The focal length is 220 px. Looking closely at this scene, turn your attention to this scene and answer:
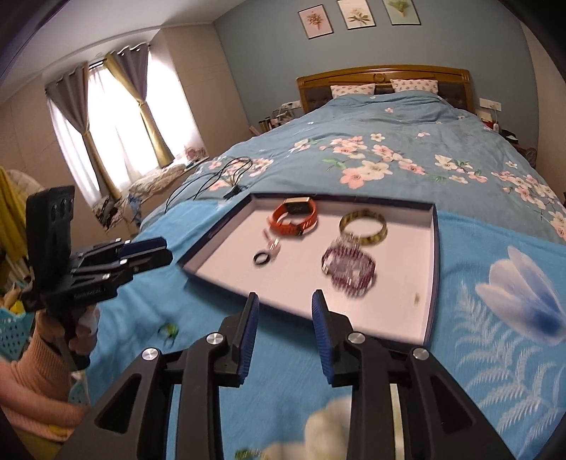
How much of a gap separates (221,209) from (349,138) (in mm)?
600

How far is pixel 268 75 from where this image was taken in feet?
6.685

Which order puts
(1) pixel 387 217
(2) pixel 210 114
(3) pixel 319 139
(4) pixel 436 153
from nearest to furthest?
(1) pixel 387 217 → (4) pixel 436 153 → (3) pixel 319 139 → (2) pixel 210 114

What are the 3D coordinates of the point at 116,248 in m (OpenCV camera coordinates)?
(-0.194, 0.004, 0.196)

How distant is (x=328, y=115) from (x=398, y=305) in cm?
161.7

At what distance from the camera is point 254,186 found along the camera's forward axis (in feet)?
2.096

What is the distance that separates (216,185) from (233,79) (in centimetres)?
246.6

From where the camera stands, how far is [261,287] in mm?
243

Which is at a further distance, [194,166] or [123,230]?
[194,166]

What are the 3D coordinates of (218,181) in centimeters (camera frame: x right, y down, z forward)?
(-29.0, -28.1, 90.1)

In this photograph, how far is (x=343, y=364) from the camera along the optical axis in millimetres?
68

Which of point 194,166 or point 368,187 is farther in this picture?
point 194,166

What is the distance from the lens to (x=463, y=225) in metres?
0.208

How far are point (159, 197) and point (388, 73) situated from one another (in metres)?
2.561

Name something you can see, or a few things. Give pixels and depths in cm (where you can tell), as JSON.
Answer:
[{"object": "green ring", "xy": [168, 332]}, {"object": "black ring", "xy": [262, 259]}, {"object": "purple bead bracelet", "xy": [348, 269]}, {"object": "tortoiseshell bangle", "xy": [362, 226]}, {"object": "orange watch", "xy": [293, 217]}, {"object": "shallow blue-rimmed tray", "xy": [434, 269], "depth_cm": 17.2}]

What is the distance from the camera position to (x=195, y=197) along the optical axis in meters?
0.831

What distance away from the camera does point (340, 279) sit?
217 mm

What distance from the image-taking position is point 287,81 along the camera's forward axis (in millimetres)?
2005
